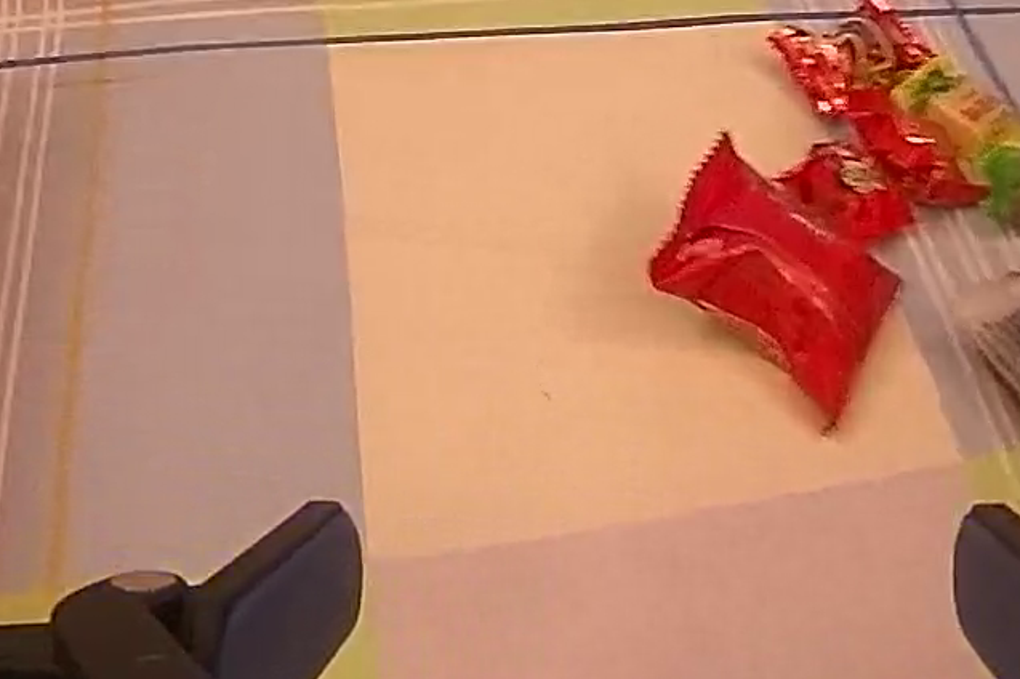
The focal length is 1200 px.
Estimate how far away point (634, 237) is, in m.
0.325
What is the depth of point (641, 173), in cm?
34.2
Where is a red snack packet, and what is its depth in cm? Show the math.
Pixel: (743, 255)
Opposite edges: (683, 205), (865, 351)
Size in pixels = √((865 - 683)² + (351 - 205)²) = 233 px
Physical size ≈ 5.8 cm
Distance from the camera = focal length · physical size / size in pixels = 1200 · 5.8 / 233 = 29.9 cm
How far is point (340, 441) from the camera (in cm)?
26.7
